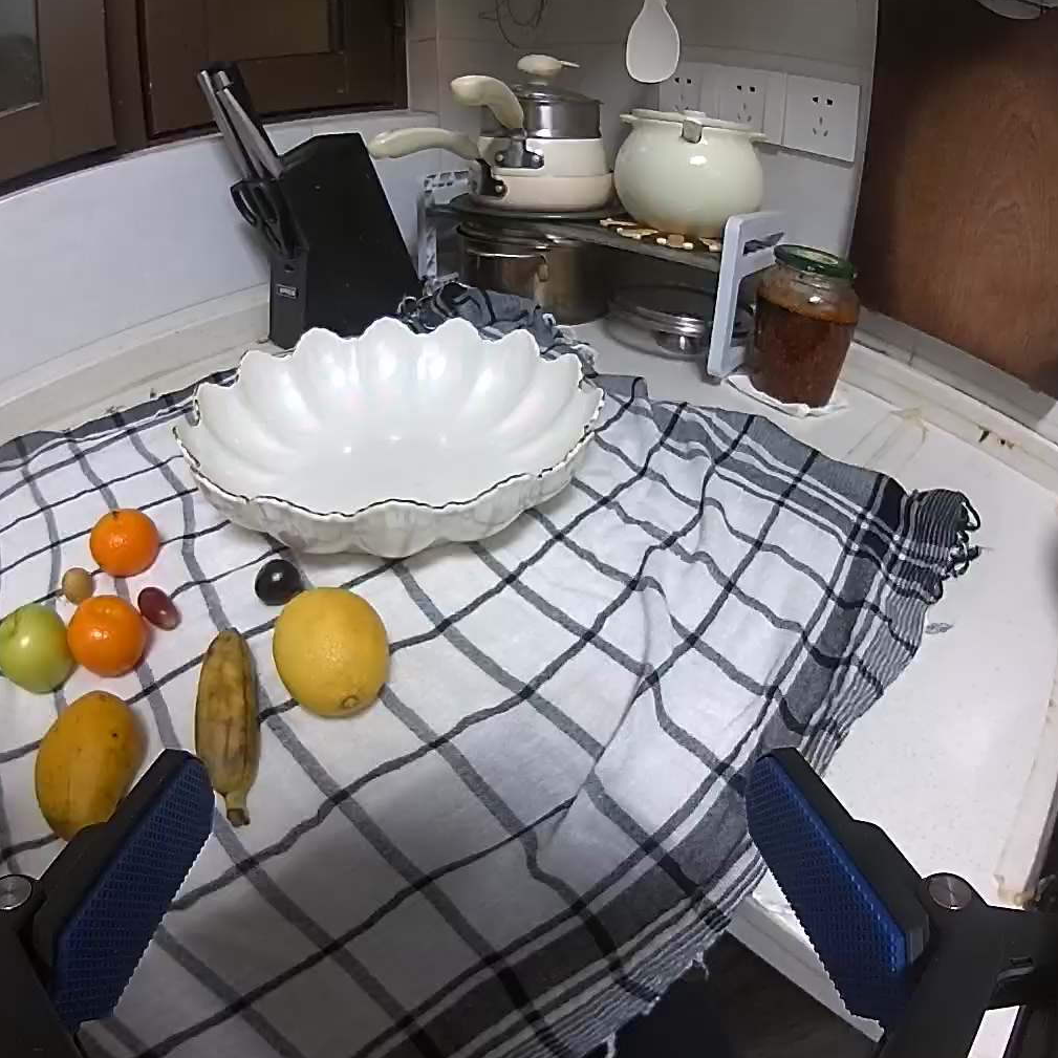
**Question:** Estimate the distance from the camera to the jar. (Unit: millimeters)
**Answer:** 509 mm.

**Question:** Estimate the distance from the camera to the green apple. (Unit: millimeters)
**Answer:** 290 mm.

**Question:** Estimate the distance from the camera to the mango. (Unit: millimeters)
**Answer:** 243 mm.

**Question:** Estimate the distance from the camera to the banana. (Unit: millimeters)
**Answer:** 280 mm.

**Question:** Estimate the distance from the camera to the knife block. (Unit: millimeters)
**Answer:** 606 mm.

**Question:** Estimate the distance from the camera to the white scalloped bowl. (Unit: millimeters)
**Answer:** 504 mm.

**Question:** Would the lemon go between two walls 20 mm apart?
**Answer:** No.

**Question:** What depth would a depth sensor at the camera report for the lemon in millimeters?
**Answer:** 280 mm.

